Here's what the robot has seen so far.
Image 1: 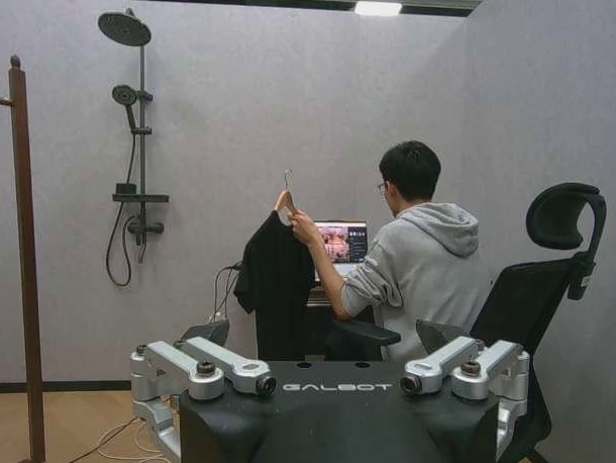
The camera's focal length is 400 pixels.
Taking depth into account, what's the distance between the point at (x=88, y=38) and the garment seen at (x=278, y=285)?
1.9 m

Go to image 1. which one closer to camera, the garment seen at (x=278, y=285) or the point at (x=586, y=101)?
the garment seen at (x=278, y=285)

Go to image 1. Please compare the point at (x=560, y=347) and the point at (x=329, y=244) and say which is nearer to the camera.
The point at (x=560, y=347) is closer.

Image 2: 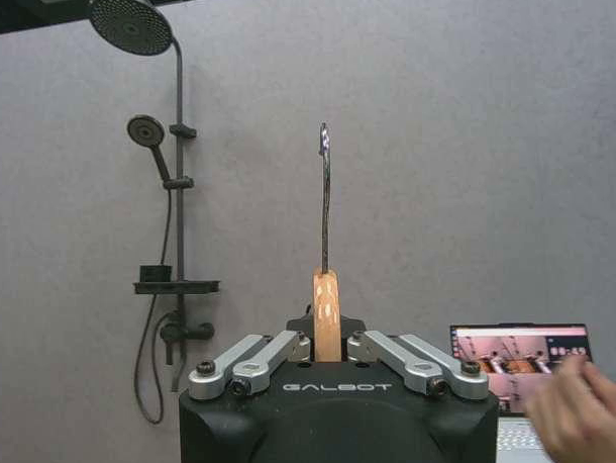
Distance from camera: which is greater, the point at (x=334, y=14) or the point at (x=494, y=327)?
The point at (x=334, y=14).

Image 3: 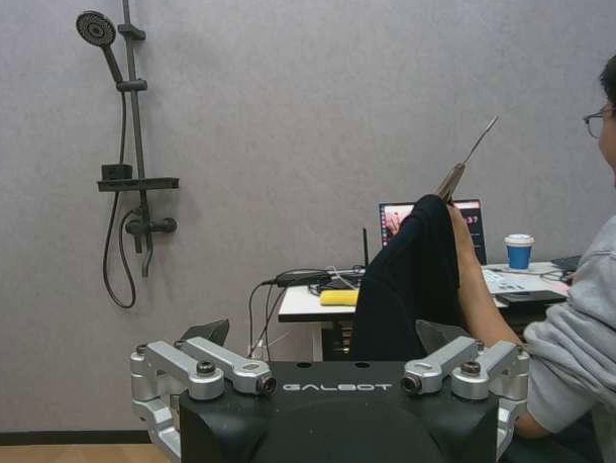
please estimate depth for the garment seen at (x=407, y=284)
About 0.5 m.

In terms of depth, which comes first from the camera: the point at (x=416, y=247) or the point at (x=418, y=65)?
That would be the point at (x=416, y=247).

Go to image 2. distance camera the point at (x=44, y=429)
Roughly 1.5 m from the viewpoint.

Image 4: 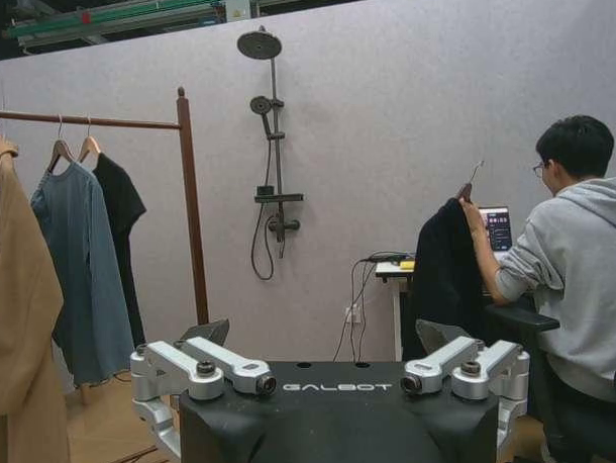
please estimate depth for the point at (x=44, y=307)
The camera is 1.0 m from the point at (x=44, y=307).

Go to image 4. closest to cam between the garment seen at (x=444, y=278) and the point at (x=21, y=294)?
The closer one is the point at (x=21, y=294).

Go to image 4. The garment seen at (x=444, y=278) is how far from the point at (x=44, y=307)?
They're about 1.1 m apart.

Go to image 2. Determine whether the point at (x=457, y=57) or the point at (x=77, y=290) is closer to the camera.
The point at (x=457, y=57) is closer.

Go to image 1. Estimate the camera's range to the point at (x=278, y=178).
2.2 m from the camera.

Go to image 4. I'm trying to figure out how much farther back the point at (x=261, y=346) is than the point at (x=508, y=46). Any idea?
Approximately 0.4 m.

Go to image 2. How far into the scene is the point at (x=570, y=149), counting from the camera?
About 1.2 m.

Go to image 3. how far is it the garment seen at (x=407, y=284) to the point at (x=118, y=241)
Somewhere around 1.4 m.

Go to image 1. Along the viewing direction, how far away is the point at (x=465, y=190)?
That's 2.2 m.

